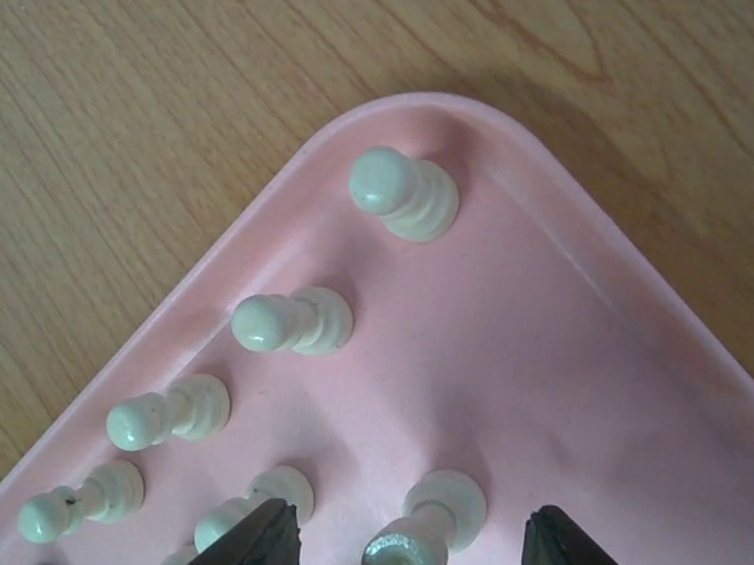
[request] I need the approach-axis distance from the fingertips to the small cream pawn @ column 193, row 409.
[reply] 0.037 metres
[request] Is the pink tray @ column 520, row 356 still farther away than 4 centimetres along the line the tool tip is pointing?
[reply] no
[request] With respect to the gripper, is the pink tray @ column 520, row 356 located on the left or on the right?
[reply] right
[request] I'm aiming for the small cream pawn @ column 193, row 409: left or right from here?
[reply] left
